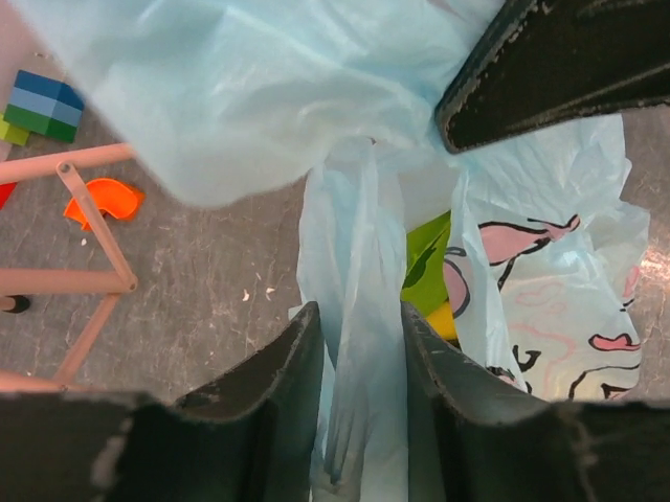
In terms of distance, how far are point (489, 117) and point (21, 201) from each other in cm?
58.3

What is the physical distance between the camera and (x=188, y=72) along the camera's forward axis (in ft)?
0.202

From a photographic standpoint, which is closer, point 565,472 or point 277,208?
point 565,472

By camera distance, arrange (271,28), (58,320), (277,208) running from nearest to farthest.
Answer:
1. (271,28)
2. (277,208)
3. (58,320)

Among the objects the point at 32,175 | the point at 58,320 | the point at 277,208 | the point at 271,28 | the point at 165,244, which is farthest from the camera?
the point at 58,320

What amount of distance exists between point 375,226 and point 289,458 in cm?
6.5

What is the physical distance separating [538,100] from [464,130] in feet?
0.052

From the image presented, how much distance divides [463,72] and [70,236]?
51.7 cm

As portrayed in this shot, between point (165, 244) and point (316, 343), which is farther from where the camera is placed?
point (165, 244)

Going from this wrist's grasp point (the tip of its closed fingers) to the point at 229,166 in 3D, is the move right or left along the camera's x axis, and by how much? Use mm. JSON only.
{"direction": "left", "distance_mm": 24}

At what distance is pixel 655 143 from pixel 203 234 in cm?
39.3

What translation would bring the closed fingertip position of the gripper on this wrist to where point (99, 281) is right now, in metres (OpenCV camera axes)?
(-0.212, 0.008, 0.258)

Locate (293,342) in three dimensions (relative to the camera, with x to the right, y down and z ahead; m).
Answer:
(-0.009, 0.020, 0.102)

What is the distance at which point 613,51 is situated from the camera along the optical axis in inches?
3.21

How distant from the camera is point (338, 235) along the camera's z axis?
0.127 metres

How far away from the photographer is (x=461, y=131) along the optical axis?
97 mm

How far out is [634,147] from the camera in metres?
0.327

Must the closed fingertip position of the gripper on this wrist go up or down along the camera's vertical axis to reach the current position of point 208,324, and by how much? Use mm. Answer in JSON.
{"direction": "down", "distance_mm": 51}

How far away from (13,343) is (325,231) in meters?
0.537

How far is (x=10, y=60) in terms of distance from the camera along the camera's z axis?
1.673ft

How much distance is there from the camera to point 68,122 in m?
0.500

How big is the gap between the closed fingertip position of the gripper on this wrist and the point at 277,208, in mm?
287

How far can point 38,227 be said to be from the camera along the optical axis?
1.705ft

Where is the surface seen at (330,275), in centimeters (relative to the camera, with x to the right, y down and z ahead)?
(-0.1, 0.7, 13.0)

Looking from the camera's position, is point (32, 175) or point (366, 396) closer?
point (366, 396)

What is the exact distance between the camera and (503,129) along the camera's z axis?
9.7cm

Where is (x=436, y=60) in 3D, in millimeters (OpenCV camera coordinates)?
(19, -36, 85)
